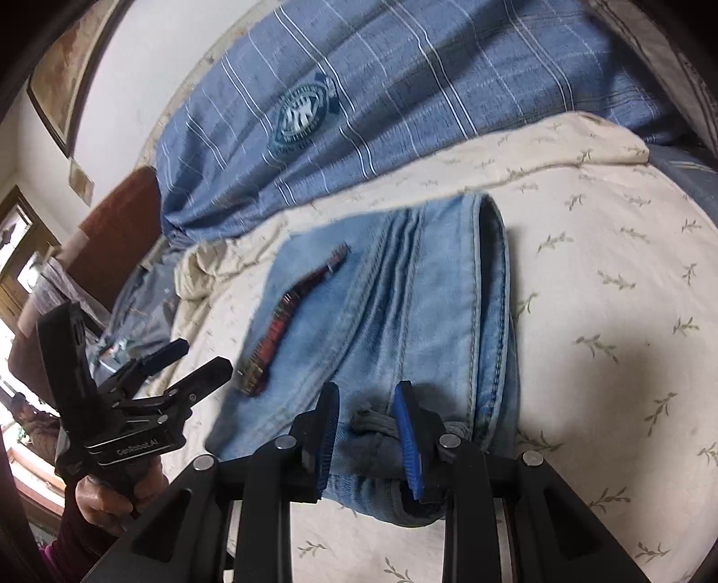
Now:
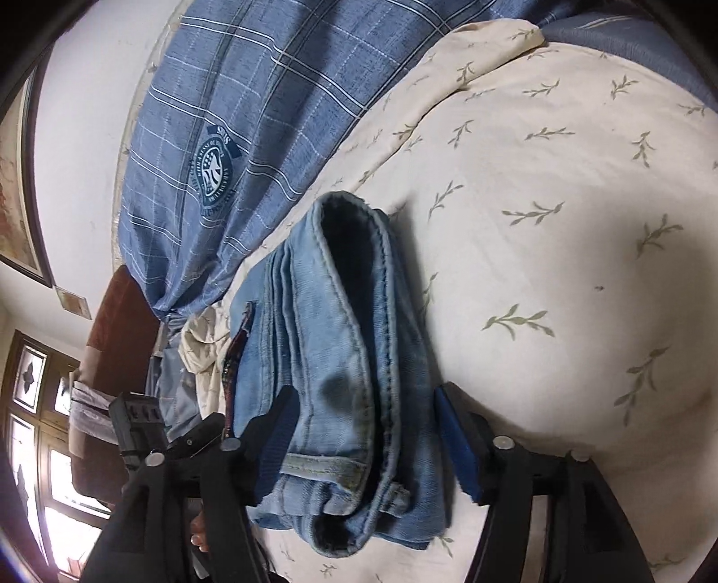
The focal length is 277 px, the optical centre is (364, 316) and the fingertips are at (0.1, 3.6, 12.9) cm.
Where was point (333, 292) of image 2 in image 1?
[472, 274]
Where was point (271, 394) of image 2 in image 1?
[346, 343]
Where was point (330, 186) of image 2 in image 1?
[419, 182]
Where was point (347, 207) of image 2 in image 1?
[488, 211]
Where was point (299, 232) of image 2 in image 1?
[444, 209]
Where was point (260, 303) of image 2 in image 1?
[358, 252]
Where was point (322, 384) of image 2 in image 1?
[424, 350]
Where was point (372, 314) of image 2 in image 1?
[488, 303]
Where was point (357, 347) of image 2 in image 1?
[474, 328]
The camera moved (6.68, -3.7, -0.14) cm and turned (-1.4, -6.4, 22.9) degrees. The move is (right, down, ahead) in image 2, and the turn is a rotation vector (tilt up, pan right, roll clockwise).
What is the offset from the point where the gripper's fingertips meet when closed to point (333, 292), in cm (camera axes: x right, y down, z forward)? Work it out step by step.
Same point in image 1: (472, 274)
Lens distortion: small
Corrected for the turn = (472, 274) rotated by (1.4, 6.4, -22.9) degrees = (481, 218)
Shift in x = 481 - 333 = 148 px
Pixels from centre = 481 - 364 = 117 px
Depth = (focal length * move right - pixels from centre * move ahead) / shift = (277 * 6.68 - 117 * (-0.14)) / 148 = (1850.36 - (-16.38)) / 148 = 1866.74 / 148 = 12.6 cm
Right of the camera = (x - centre x) * depth / focal length = (333 - 364) * 12.6 / 277 = -1.4 cm
Down from the camera = (y - centre y) * depth / focal length = (292 - 316) * 12.6 / 277 = -1.1 cm
Offset = (right, down, depth) - fingertips = (-1.4, -1.1, 12.6) - (0.1, 3.6, 12.9) = (-1.5, -4.7, -0.3) cm
Between the fingers? no
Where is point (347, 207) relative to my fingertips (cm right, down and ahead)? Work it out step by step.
Same point in image 1: (488, 211)
Lens distortion: too large to triangulate
Depth by eye: about 13.6 cm
Right of the camera: about -0.9 cm
Down from the camera: about -5.7 cm
Offset = (right, down, depth) - fingertips = (-0.9, -5.7, 13.6) - (0.1, 3.6, 12.9) = (-1.0, -9.3, 0.7) cm
Between the fingers? no
